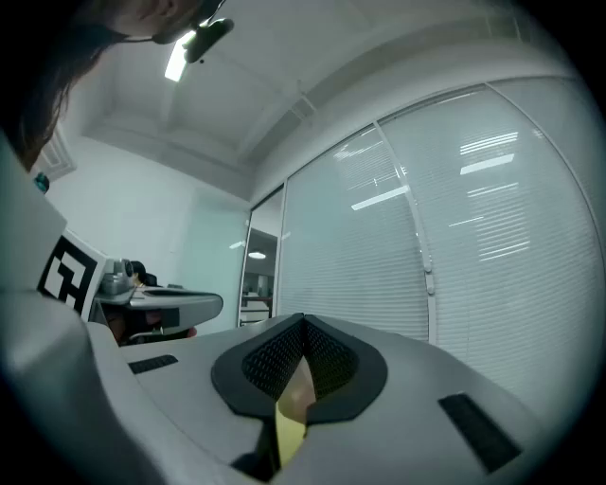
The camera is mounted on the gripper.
Of the point at (336,132) and the point at (276,137), which has the smaller depth? The point at (336,132)
Which one is less deep in the scene, the point at (413,325) or the point at (357,114)? The point at (413,325)
closest to cam between the point at (369,237) and the point at (246,134)? The point at (369,237)
What's the z-distance of the point at (203,240) from the camera? A rough figure will do. Roughly 1.6 m
how far away is the point at (369,237) from the point at (413,325)
A rough figure will do. Roughly 0.5 m
Measure the point at (357,114) to the point at (276,137), straight line. A rough figure will do. Roughly 1.6 m
